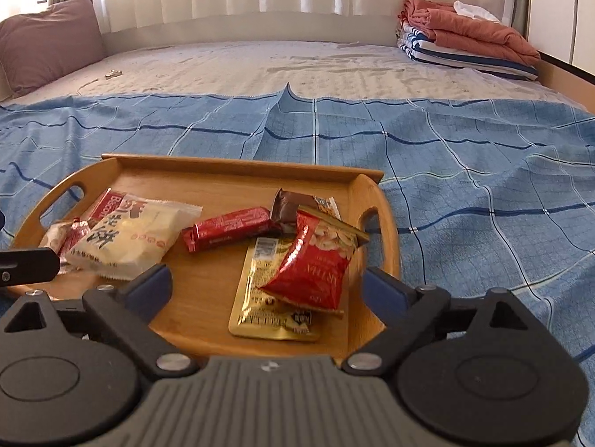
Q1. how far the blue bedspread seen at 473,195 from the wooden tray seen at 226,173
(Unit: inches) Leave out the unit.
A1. 11.5

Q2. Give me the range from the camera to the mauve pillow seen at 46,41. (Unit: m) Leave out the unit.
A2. 1.108

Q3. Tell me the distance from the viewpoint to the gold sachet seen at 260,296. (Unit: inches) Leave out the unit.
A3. 9.3

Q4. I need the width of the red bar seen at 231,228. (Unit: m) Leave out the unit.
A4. 0.027

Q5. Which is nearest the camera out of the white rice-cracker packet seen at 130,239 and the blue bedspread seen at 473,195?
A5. white rice-cracker packet

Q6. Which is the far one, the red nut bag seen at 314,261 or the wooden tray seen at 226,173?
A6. wooden tray

